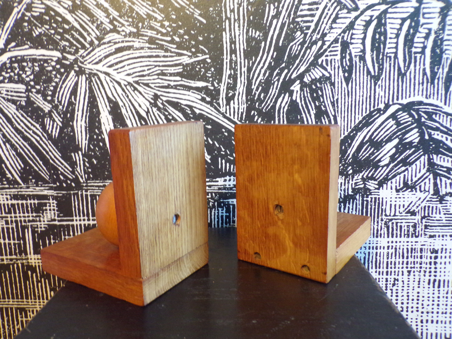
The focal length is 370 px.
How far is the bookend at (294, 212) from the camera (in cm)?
39.2
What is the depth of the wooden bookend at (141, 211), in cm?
35.5
